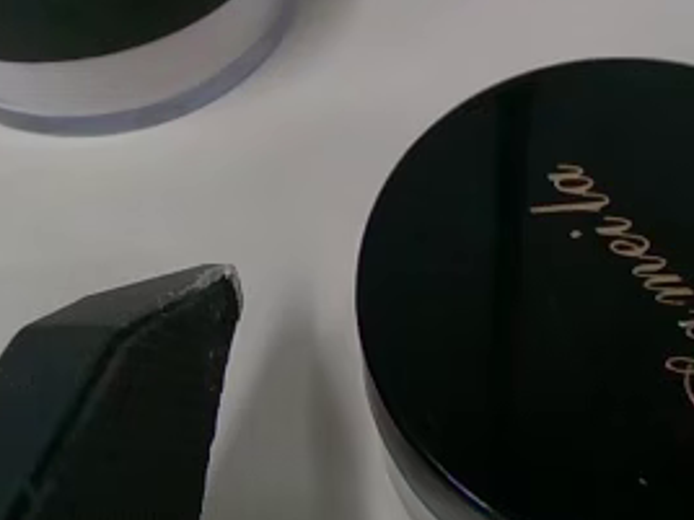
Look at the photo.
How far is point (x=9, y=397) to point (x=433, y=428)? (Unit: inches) 1.3in
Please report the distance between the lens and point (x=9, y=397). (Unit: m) 0.071m
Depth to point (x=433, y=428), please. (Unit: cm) 8.6cm
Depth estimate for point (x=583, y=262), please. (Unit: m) 0.090m
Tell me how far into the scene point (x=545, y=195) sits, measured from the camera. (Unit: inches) 3.7in
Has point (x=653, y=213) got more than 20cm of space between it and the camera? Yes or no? no
